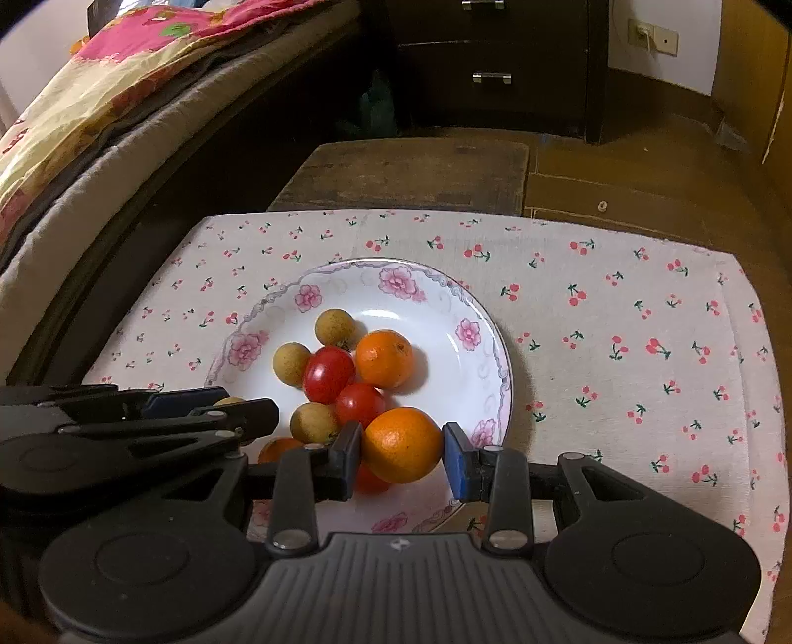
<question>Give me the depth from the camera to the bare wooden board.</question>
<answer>I'd say 0.349 m.</answer>
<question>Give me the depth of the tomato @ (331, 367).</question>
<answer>I'd say 0.215 m.</answer>
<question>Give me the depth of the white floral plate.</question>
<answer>I'd say 0.213 m.</answer>
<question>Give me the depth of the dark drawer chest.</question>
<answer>I'd say 0.687 m.</answer>
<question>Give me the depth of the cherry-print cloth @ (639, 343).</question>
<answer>I'd say 0.208 m.</answer>
